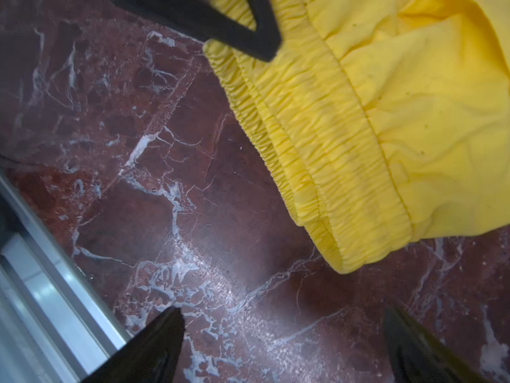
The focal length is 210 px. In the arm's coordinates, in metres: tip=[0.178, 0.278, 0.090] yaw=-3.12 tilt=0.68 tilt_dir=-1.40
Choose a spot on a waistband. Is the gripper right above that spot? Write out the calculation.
Waistband: pixel (331, 149)
Where the gripper would land: (297, 281)
Error right in the image: about 0.025 m
Error up in the image: about 0.075 m
Image right, in the arm's axes = (cos(yaw), sin(yaw)) = (cos(-3.12), sin(-3.12)) = (-1.000, -0.022)
Image up, in the arm's axes = (-sin(yaw), cos(yaw)) = (0.022, -1.000)
Move = error right * image right + error up * image up = 0.025 * (-1.000, -0.022) + 0.075 * (0.022, -1.000) = (-0.023, -0.076) m
New position = tip + move = (0.178, 0.278) + (-0.023, -0.076) = (0.155, 0.202) m
Distance to move = sqrt((-0.023)^2 + (-0.076)^2) = 0.079 m
Lined up (within 0.02 m)? 0.079 >= 0.02, so no
